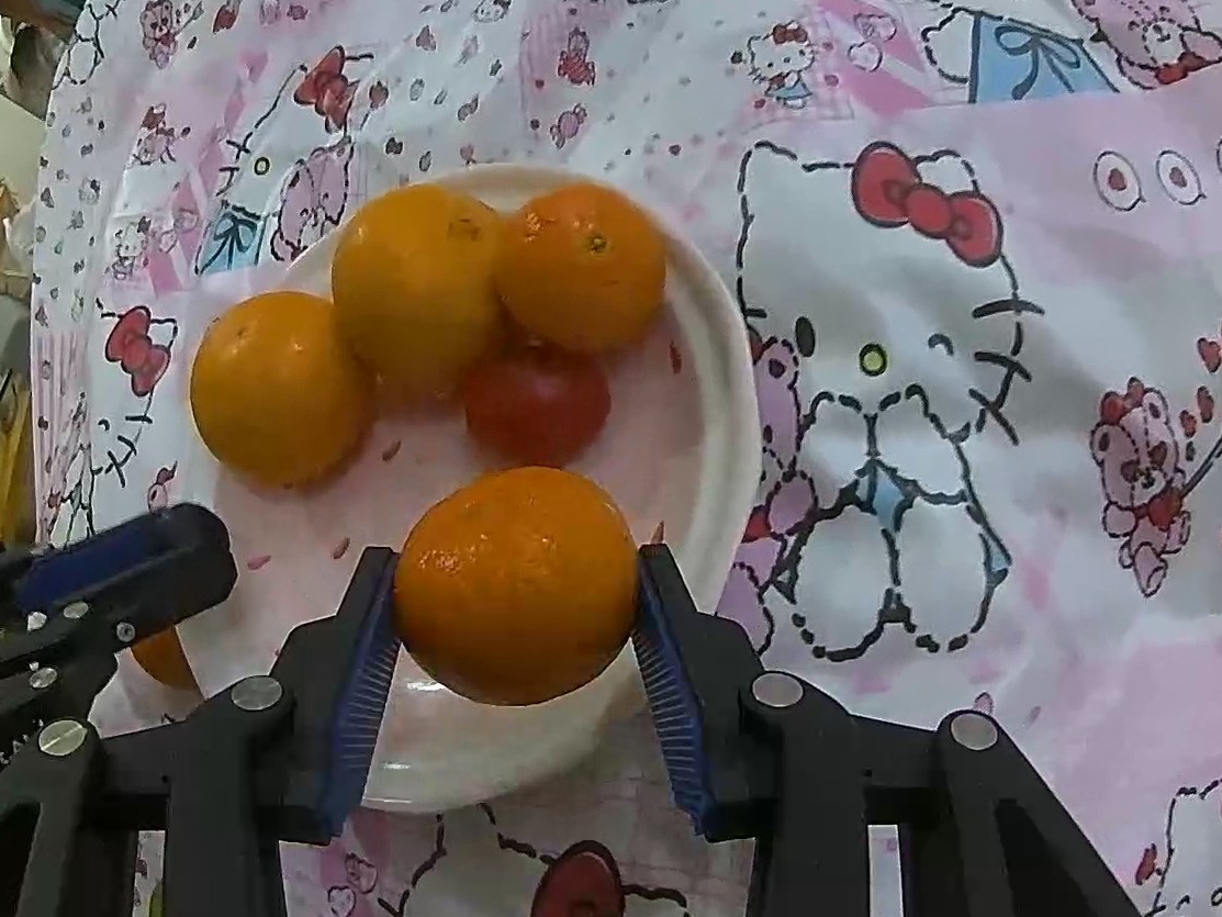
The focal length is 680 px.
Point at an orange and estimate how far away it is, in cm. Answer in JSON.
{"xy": [515, 577], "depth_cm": 9.9}
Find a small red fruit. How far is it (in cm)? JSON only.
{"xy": [533, 403], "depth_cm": 17.7}
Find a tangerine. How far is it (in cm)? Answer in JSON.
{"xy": [582, 255], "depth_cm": 16.0}
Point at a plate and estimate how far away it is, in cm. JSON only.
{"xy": [680, 448], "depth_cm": 16.6}
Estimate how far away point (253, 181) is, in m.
0.295
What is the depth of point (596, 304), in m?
0.162
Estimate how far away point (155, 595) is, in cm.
14.9
